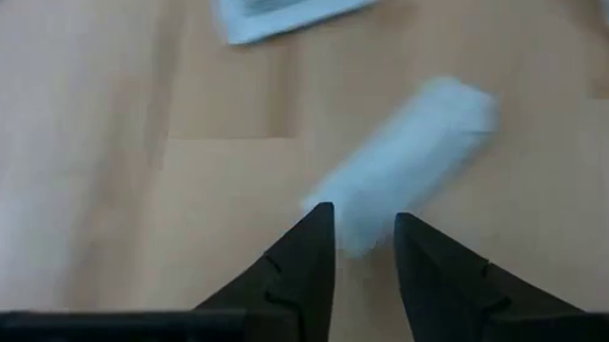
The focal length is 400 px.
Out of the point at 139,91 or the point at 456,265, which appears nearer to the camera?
the point at 456,265

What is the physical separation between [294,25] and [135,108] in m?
0.060

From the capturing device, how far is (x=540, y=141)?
11.4 cm

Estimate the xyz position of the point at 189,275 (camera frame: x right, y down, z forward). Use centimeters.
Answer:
(-3.3, 3.0, 11.8)

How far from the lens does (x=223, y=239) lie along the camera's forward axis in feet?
0.390

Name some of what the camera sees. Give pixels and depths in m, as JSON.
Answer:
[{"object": "small pale narrow strip", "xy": [403, 168], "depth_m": 0.116}]

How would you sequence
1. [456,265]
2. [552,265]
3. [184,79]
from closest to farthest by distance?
1. [456,265]
2. [552,265]
3. [184,79]

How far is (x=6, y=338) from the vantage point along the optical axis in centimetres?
3.8

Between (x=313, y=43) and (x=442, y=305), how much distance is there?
0.092 m

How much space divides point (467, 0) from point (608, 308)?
101 millimetres

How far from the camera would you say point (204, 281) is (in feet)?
0.383

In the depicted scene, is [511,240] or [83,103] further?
[83,103]

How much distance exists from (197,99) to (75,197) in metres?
0.049

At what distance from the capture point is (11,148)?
5.33 inches

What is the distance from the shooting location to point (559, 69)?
0.118 m

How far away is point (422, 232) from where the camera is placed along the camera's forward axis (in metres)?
0.090

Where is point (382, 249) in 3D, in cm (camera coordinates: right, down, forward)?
(2.2, 2.2, 11.2)

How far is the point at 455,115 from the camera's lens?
11.8cm
